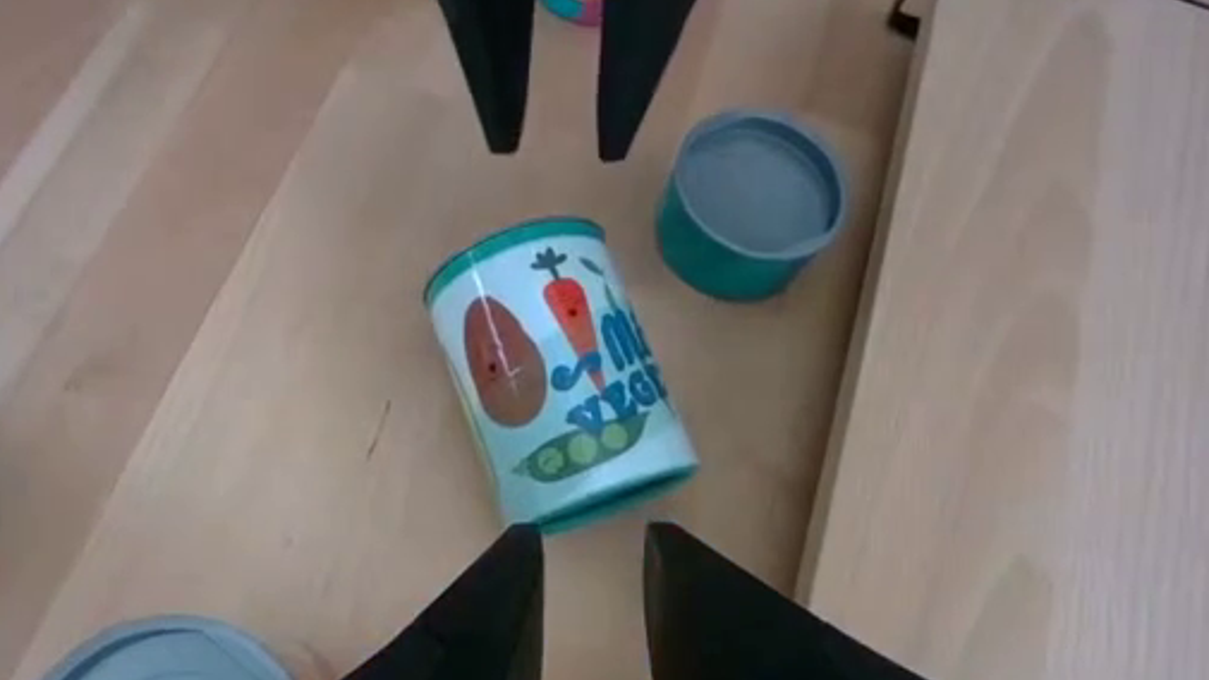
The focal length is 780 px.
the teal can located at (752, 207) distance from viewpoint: 28 cm
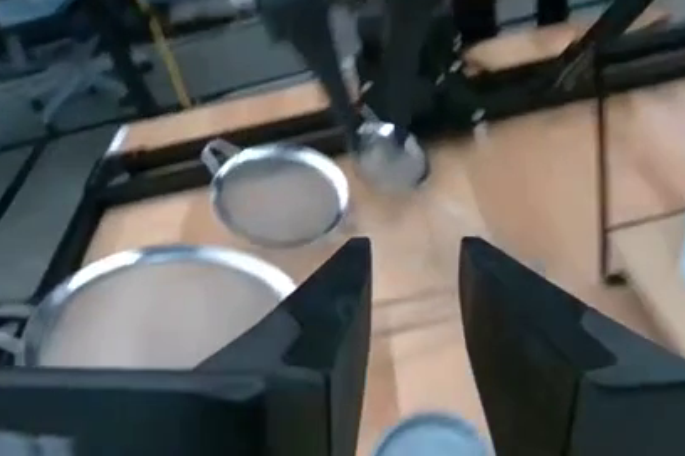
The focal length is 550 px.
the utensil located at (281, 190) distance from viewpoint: 50 cm
